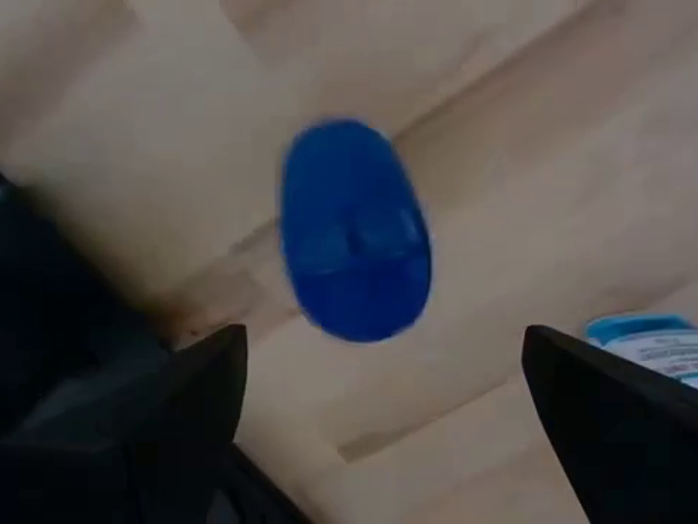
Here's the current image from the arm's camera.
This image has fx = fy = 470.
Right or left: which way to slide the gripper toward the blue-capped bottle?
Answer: right
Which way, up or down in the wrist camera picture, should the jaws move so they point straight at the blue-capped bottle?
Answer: down
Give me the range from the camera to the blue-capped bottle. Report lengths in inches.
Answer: 7.3 inches
